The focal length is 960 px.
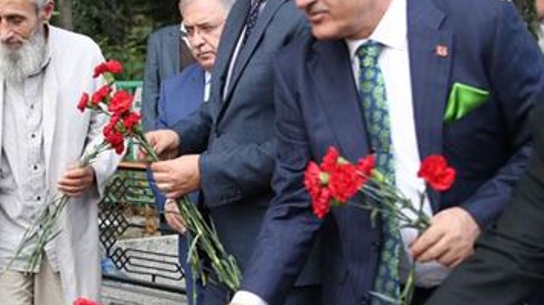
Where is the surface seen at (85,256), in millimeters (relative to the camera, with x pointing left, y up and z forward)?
(757, -421, 3846)

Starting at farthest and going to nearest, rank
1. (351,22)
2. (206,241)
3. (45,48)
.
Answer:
1. (45,48)
2. (206,241)
3. (351,22)

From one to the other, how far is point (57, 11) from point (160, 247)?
32.3 feet

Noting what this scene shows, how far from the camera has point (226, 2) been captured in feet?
14.1

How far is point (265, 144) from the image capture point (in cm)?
305

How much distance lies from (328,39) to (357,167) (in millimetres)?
563

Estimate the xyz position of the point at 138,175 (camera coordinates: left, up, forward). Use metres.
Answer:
(0.86, -0.15, 6.22)

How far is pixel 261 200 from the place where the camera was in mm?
3162

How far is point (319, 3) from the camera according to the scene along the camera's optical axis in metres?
2.39

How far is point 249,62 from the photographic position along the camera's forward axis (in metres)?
3.09

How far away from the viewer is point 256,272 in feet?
8.01

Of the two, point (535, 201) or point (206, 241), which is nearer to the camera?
point (535, 201)

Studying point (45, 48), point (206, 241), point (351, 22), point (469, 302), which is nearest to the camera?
point (469, 302)

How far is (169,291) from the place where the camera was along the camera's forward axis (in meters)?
5.11

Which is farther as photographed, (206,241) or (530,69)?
(206,241)

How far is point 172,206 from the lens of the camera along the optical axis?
3.39 metres

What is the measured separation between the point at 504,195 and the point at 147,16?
21136mm

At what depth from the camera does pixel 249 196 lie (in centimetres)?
316

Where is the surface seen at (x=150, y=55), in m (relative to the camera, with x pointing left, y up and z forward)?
(0.87, 0.69, 6.92)

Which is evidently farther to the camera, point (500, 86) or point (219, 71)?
point (219, 71)

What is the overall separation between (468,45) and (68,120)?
184cm

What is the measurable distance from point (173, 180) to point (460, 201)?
0.91 meters

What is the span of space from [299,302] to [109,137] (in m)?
0.78
